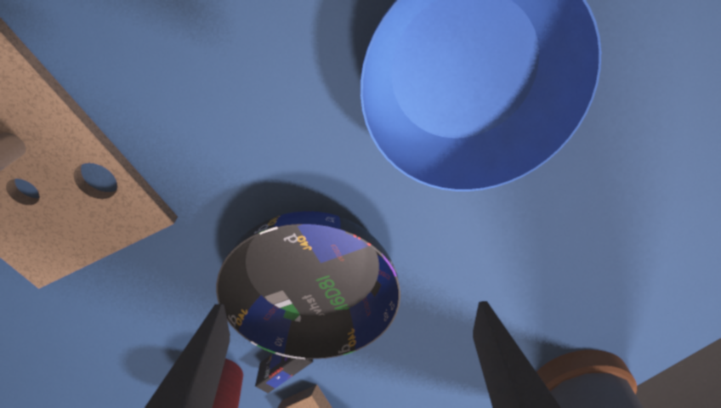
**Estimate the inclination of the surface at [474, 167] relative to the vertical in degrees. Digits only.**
27

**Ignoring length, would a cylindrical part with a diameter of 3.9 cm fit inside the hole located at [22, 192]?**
no

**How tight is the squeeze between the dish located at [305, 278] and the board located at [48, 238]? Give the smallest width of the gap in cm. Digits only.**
4.4

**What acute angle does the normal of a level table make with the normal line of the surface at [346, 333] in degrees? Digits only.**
70

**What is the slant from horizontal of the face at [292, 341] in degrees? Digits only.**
75

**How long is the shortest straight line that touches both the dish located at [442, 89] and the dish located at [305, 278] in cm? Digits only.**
5.3

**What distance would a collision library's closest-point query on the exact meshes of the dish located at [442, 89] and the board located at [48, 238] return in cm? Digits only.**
15.7

